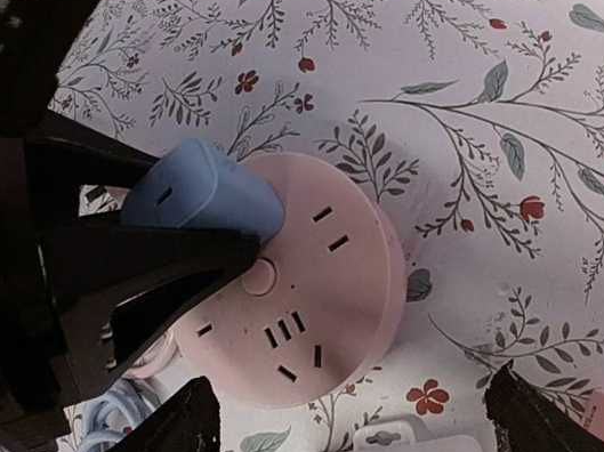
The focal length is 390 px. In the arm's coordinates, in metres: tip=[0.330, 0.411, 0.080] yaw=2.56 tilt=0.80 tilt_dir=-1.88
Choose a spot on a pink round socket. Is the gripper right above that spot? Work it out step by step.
Pink round socket: at (286, 345)
Going straight down, the gripper lands at: (396, 368)
Offset right in the picture: about -0.032 m
Offset up in the picture: about 0.012 m
Picture right, in the arm's axes = (cos(yaw), sin(yaw)) = (cos(2.56), sin(2.56)) = (-0.836, 0.549)
Picture up, in the arm's axes = (-sin(yaw), cos(yaw)) = (-0.549, -0.836)
Move = offset right * picture right + offset up * picture up = -0.032 * (-0.836, 0.549) + 0.012 * (-0.549, -0.836) = (0.020, -0.028) m
New position = tip + move = (0.330, 0.411) + (0.020, -0.028) = (0.350, 0.383) m
Distance to move = sqrt(0.020^2 + (-0.028)^2) = 0.034 m
Lined up (within 0.02 m)? 0.034 >= 0.02, so no
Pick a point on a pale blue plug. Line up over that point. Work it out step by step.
Pale blue plug: at (194, 187)
Going straight down, the gripper lands at: (396, 368)
Offset right in the picture: about -0.043 m
Offset up in the picture: about 0.059 m
Picture right, in the arm's axes = (cos(yaw), sin(yaw)) = (cos(2.56), sin(2.56)) = (-0.836, 0.549)
Picture up, in the arm's axes = (-sin(yaw), cos(yaw)) = (-0.549, -0.836)
Move = offset right * picture right + offset up * picture up = -0.043 * (-0.836, 0.549) + 0.059 * (-0.549, -0.836) = (0.004, -0.073) m
New position = tip + move = (0.330, 0.411) + (0.004, -0.073) = (0.334, 0.338) m
Distance to move = sqrt(0.004^2 + (-0.073)^2) = 0.073 m
Lined up already (within 0.02 m)? 0.073 >= 0.02, so no
